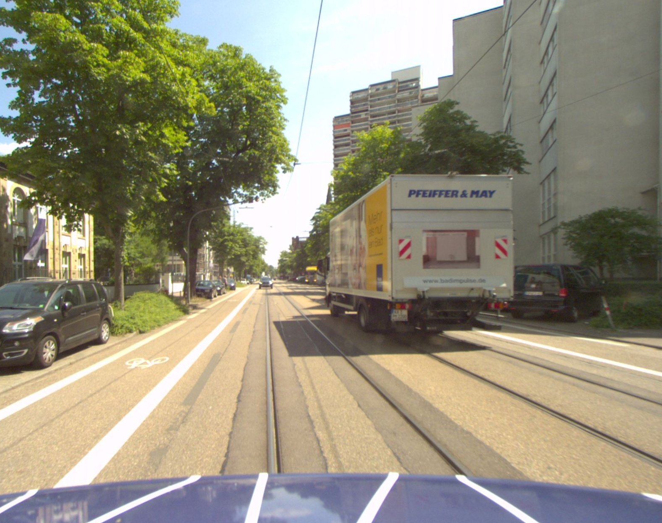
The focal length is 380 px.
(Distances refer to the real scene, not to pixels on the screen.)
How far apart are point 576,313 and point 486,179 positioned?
9.21 metres

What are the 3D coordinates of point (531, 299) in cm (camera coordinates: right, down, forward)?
(332, 68, 732)

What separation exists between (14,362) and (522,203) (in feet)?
29.9

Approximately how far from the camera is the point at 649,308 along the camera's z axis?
1317cm

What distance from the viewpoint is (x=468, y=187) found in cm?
727

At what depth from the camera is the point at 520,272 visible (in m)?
7.43

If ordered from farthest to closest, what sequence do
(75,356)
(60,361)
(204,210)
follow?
1. (204,210)
2. (75,356)
3. (60,361)

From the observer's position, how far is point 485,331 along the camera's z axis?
7539 mm

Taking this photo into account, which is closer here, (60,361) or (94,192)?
(60,361)

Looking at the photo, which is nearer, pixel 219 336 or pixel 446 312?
pixel 446 312

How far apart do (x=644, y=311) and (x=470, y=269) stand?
344 inches

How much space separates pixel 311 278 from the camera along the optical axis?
79.1 m

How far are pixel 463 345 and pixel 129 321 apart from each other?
9386 mm

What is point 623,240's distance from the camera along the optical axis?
20.9 m

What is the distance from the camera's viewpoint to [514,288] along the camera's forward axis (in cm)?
732

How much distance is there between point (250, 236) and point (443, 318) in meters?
69.2

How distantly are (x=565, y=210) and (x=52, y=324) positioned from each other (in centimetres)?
2648

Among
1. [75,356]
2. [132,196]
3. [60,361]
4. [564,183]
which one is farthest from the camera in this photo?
[564,183]

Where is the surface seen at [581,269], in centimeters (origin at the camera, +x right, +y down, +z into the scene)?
(1243, 47, 2238)

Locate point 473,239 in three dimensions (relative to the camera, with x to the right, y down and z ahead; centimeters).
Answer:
(234, -36, 721)

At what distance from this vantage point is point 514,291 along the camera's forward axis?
289 inches

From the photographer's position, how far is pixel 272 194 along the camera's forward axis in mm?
29615
